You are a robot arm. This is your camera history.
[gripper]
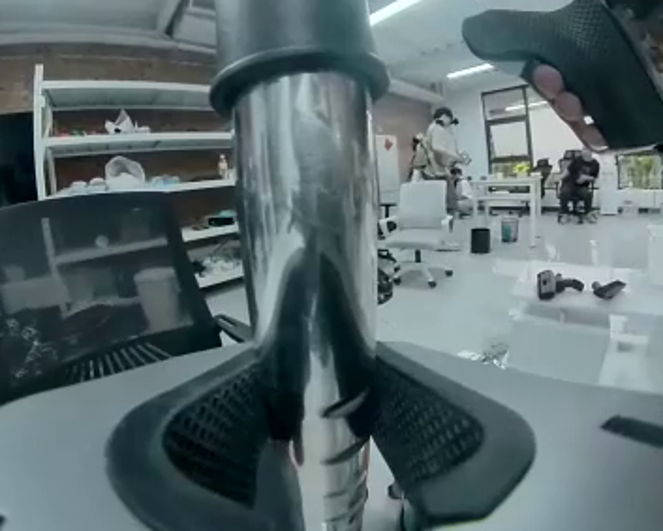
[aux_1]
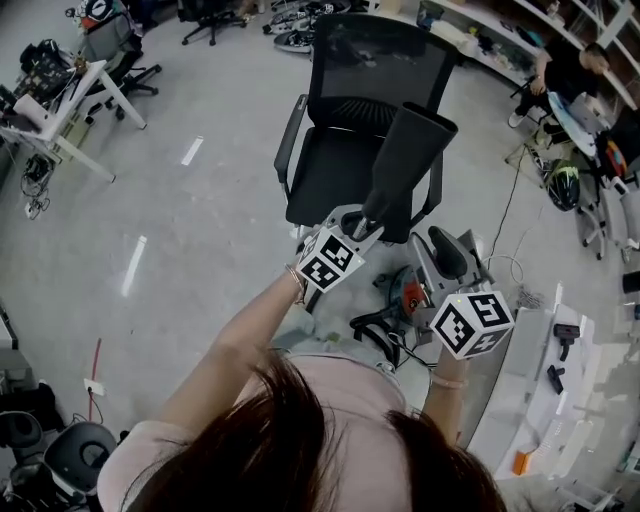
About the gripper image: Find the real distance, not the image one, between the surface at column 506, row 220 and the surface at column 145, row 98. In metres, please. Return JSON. {"result_m": 4.56}
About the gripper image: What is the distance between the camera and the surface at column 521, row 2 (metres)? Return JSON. {"result_m": 2.24}
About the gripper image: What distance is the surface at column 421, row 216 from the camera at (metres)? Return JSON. {"result_m": 2.80}
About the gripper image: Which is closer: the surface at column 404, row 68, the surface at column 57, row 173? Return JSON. {"result": "surface at column 57, row 173"}
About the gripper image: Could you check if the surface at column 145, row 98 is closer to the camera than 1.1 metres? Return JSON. {"result": false}
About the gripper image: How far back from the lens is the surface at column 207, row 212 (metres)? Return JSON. {"result_m": 2.89}
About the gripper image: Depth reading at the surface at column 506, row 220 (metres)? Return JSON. {"result_m": 3.63}
